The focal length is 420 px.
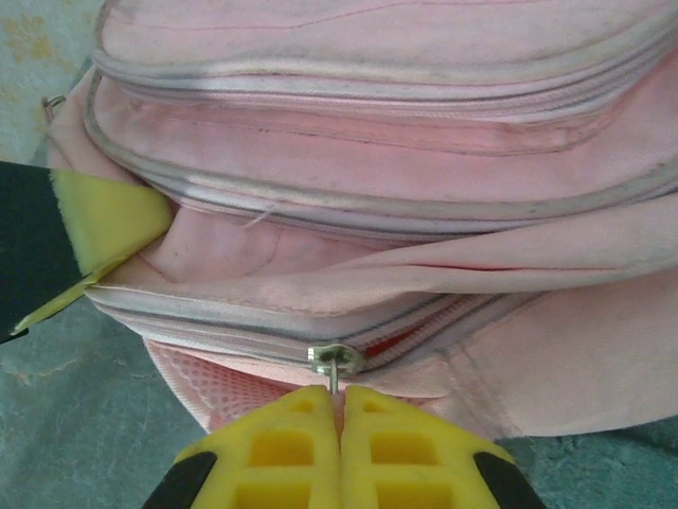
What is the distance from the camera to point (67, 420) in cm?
29.5

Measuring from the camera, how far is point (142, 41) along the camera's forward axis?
15.9 centimetres

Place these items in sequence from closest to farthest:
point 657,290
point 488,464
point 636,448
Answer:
point 488,464, point 657,290, point 636,448

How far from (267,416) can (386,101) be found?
0.281 ft

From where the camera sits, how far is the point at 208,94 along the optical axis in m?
0.139

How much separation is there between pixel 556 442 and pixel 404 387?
67 mm

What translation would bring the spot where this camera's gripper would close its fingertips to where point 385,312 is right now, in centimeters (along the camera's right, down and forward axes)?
(1.1, -1.9, 1.5)

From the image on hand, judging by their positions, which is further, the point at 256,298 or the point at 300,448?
the point at 256,298

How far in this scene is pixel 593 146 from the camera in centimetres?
10.7

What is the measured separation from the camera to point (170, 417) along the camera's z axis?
0.253 m

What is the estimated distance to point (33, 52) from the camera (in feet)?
1.621

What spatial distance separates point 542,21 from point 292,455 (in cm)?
11.6

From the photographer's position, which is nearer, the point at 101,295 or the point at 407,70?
the point at 407,70

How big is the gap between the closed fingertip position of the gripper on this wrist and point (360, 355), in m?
0.017

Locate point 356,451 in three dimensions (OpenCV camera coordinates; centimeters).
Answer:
(0.2, 3.1, 6.4)

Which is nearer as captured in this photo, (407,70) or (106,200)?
(407,70)

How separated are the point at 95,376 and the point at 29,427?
7.6 cm

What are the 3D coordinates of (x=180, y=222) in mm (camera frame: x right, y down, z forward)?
(-58, -10, 147)

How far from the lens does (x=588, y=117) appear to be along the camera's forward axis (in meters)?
0.105

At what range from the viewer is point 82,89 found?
0.177m

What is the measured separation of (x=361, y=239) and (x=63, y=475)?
11.66 inches

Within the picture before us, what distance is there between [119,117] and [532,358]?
171mm

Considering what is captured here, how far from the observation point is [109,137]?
0.533 ft

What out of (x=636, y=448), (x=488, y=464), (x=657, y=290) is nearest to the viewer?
(x=488, y=464)

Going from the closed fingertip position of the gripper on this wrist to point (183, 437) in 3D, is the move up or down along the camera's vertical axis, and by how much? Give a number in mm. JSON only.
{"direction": "down", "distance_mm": 76}

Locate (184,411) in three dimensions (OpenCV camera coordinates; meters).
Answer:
(-0.096, 0.097, 0.249)

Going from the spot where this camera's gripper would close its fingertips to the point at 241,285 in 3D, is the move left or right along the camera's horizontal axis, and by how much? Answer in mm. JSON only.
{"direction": "left", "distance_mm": 29}
